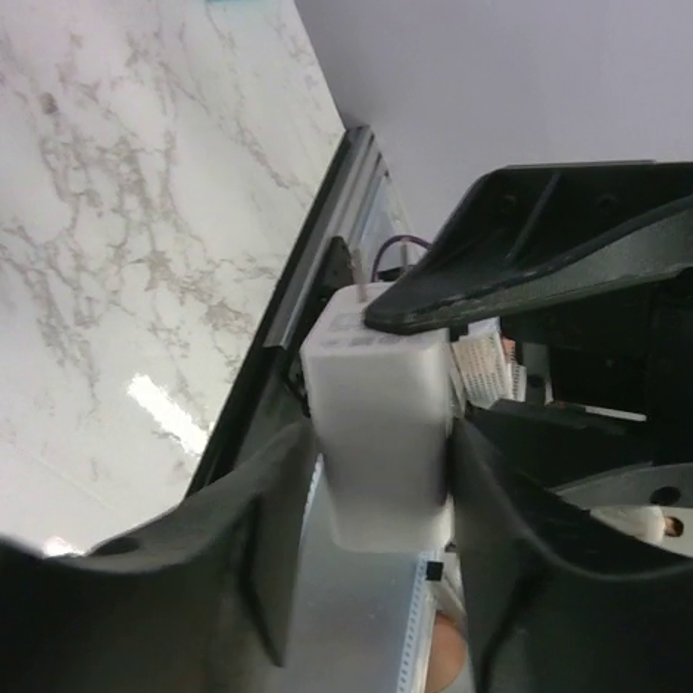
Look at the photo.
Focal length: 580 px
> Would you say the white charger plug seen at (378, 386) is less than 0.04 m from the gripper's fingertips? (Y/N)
Y
